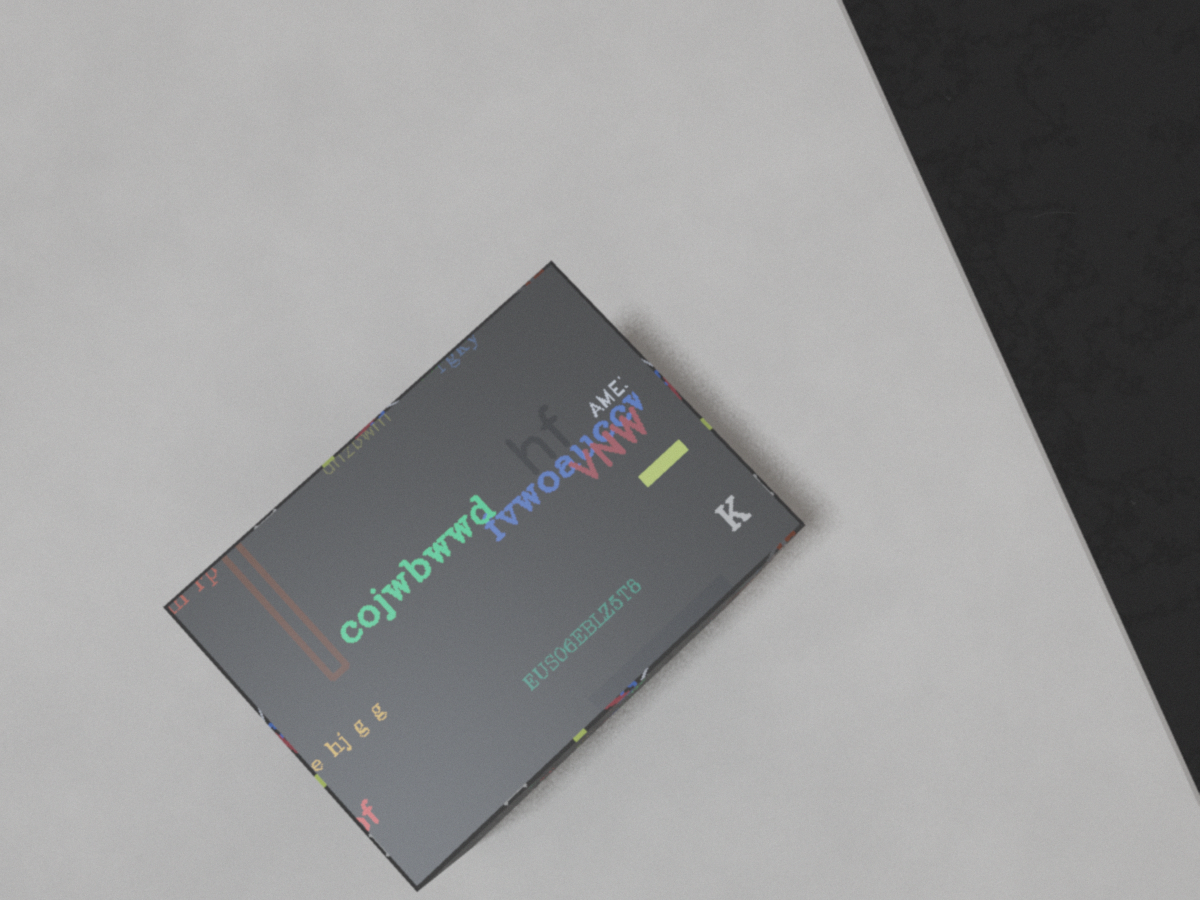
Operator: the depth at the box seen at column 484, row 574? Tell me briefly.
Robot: 30.2 cm from the camera.
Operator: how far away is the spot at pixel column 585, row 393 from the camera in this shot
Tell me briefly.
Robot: Approximately 30.8 cm.
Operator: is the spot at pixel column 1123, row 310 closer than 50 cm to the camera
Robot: no
